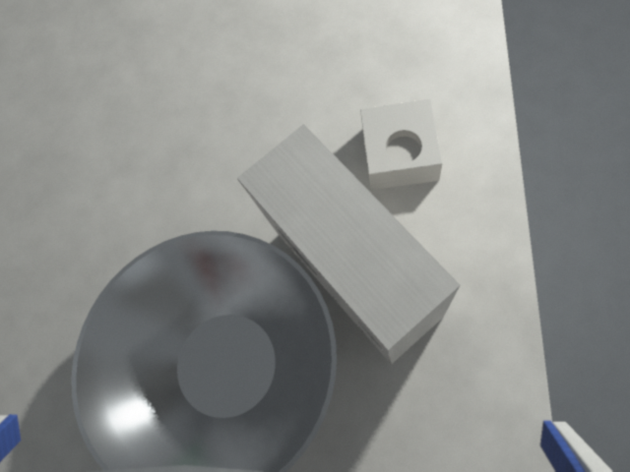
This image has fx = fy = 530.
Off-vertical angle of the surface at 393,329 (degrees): 90
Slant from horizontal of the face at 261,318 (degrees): 42
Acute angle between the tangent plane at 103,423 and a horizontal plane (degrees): 50
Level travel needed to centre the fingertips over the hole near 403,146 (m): 0.231
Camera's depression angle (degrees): 71
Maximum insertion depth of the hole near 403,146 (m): 0.013
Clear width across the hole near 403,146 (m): 0.033
